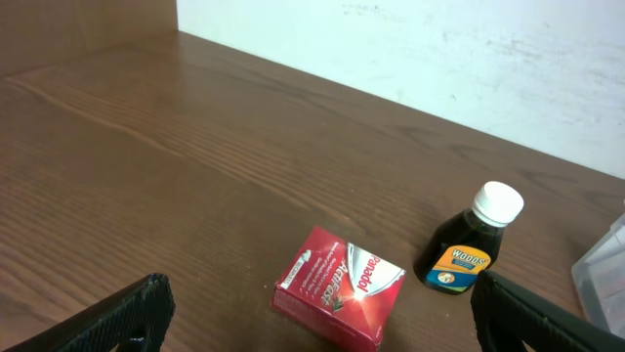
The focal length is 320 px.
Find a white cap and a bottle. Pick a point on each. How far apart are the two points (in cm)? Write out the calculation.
White cap: pixel (498, 203), depth ≈ 23.1 cm
Bottle: pixel (461, 252), depth ≈ 25.9 cm
Gap in the image plane ≈ 4.5 cm
Depth gap = 25.9 − 23.1 = 2.8 cm
Straight-line distance = √(gap in the image plane² + depth gap²) = √(4.5² + 2.8²) = 5.3 cm
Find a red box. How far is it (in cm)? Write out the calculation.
Location: (337, 286)
Opposite edges: (290, 265), (388, 316)
Size in pixels = √((388 − 290)² + (316 − 265)²) = 110 px
Physical size ≈ 8.1 cm
Depth = focal length × physical size ÷ size in pixels = 320 × 8.1 ÷ 110 = 23.6 cm
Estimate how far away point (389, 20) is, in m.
0.534
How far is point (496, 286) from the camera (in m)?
0.076
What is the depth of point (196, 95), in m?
0.490
